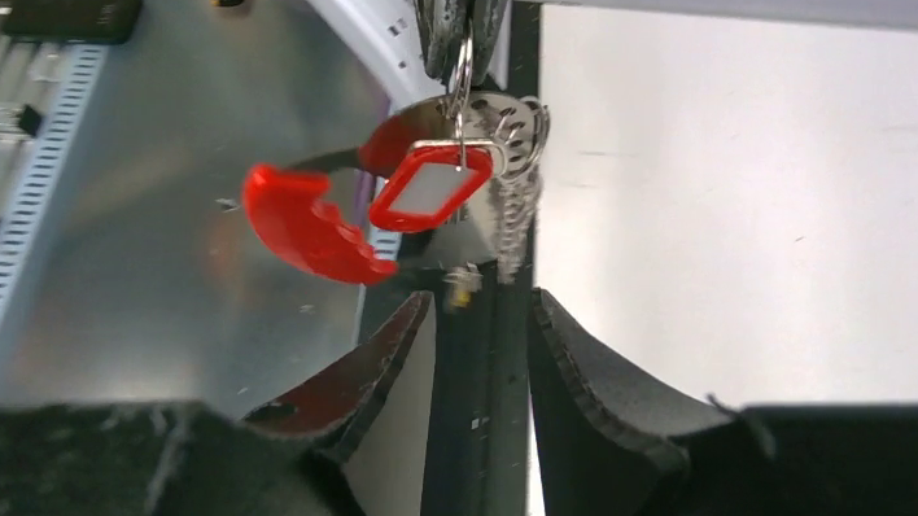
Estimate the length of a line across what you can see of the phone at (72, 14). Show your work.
Real span ≈ 15.0 cm
Edges: (10, 12), (138, 18)
Span in the image = √((138 - 10)² + (18 - 12)²) = 128 px
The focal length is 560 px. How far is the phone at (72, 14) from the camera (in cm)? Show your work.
Distance from the camera = focal length · real span / span in the image = 560 · 15.0 / 128 = 65.6 cm
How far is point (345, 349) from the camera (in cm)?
51.8
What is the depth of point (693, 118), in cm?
62.5
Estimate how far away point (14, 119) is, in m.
0.574
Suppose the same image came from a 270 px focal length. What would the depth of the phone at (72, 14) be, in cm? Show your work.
Distance from the camera = focal length · real span / span in the image = 270 · 15.0 / 128 = 31.6 cm
